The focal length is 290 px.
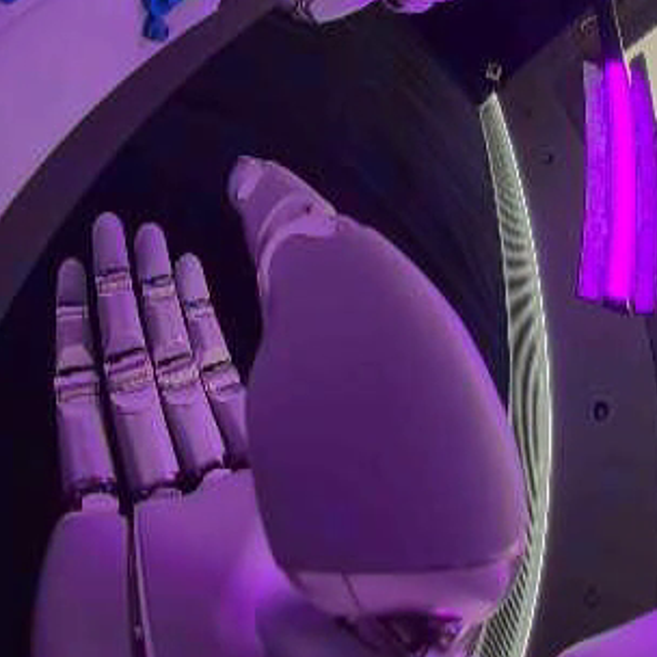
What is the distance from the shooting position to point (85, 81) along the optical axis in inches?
5.46

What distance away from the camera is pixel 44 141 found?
0.127 metres

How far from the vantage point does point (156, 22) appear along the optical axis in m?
0.170

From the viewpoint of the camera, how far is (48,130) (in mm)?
126

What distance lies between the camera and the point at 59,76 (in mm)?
109

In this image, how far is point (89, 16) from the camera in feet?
0.337

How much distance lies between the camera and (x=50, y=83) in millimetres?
104
